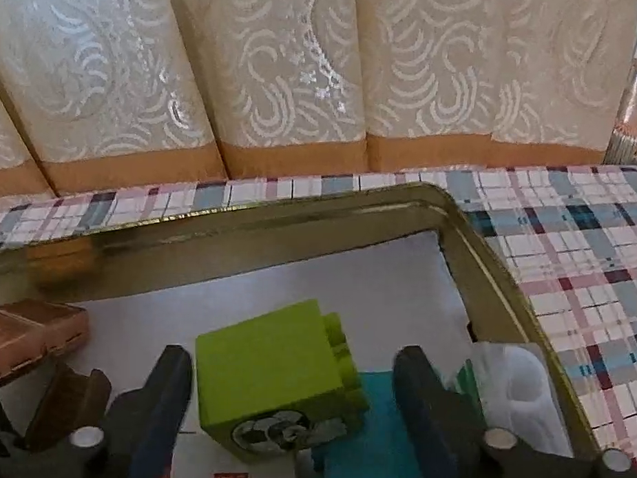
**Question:** Which way would you flick the white packet seen at 514,383, left or right from the camera's view, to shrink its gap to the lime green toy brick seen at 273,390?
**Answer:** Left

**Question:** If the picture were rotated 270 degrees clockwise, would the white packet seen at 514,383 appear above or below the lime green toy brick seen at 273,390?
**Answer:** Above

